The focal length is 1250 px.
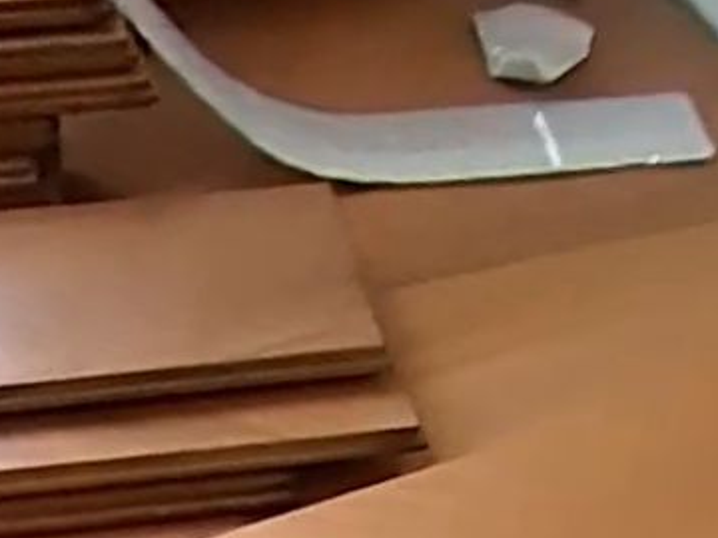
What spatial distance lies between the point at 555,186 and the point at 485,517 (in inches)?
11.08

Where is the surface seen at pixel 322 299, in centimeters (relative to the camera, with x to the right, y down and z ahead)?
(-1.7, 1.4, 56.9)

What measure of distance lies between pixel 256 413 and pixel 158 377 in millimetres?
46

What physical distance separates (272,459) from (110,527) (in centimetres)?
7.7

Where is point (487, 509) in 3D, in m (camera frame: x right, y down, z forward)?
(0.052, 0.097, 0.504)

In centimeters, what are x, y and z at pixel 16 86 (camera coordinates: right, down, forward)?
(-17.3, -9.2, 62.1)

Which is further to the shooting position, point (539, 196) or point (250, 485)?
point (539, 196)

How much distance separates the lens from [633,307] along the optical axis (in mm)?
628

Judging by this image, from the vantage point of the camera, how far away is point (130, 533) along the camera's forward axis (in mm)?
544

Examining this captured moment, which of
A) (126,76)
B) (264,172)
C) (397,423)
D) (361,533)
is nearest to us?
(361,533)

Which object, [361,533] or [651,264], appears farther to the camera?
[651,264]

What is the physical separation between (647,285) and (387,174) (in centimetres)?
16.8

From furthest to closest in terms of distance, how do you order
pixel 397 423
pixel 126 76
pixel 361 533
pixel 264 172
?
pixel 264 172, pixel 126 76, pixel 397 423, pixel 361 533

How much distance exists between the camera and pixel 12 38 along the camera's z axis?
617mm

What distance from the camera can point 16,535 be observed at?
1.766 feet

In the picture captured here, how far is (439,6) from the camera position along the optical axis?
2.853 ft

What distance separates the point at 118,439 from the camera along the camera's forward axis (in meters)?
0.537

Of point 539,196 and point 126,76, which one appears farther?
point 539,196

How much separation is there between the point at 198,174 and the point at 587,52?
0.291 meters

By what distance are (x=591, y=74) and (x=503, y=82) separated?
0.181 feet

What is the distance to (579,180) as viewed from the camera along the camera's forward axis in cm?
73.4

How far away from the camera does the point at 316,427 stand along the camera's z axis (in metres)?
0.552

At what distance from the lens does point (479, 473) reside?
52.1 centimetres
